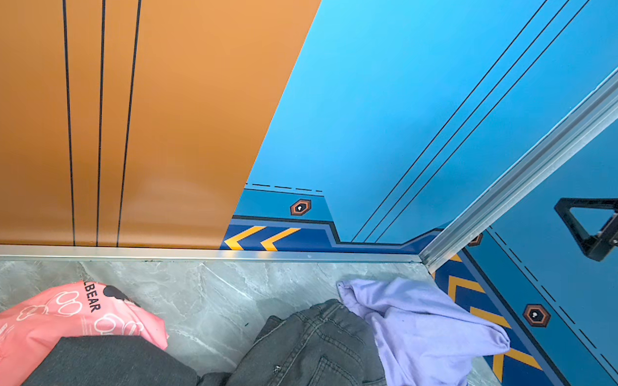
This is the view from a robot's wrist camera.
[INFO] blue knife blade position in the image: Not in frame.
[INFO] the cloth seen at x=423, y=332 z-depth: 693 millimeters.
